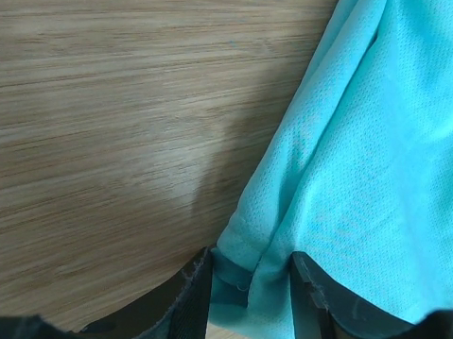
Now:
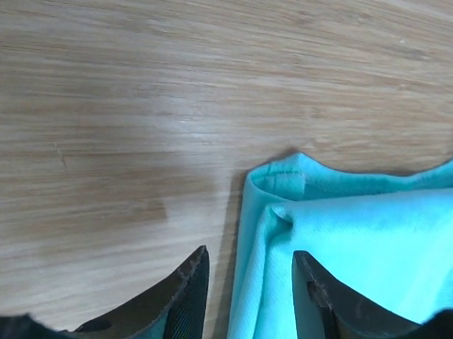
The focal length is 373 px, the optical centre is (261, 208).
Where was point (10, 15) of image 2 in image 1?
out of view
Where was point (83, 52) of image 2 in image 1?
out of view
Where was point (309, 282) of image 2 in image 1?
on the gripper
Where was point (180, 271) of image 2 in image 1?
on the gripper
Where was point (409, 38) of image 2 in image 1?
hidden
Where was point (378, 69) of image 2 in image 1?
hidden
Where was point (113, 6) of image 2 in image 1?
[14, 276]
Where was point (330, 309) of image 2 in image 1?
on the gripper
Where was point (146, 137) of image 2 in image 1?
out of view
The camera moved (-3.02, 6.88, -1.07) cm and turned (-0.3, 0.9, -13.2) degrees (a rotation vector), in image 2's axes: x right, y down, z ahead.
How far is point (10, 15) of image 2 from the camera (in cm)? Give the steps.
In image 1: out of view, so can't triangulate
Estimated depth ≈ 10.8 cm
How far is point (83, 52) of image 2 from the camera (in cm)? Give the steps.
In image 1: out of view, so can't triangulate
Estimated depth ≈ 12.1 cm
